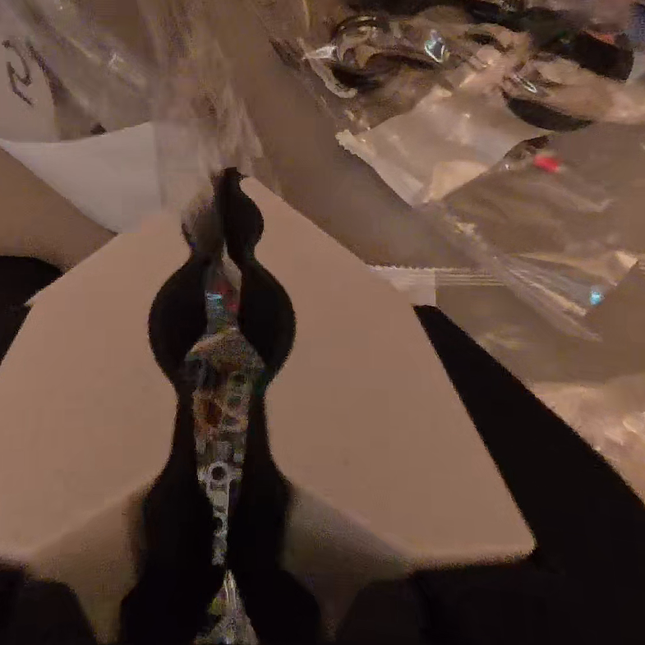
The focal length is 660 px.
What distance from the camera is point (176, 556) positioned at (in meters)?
0.227

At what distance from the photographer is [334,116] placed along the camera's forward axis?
27.1 cm

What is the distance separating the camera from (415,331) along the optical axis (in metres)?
0.094

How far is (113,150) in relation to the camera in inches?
5.18

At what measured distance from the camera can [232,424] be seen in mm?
240

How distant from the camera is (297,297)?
97 millimetres

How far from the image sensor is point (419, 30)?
0.259 m

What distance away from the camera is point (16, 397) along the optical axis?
7.7 centimetres

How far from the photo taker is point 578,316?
24.2cm
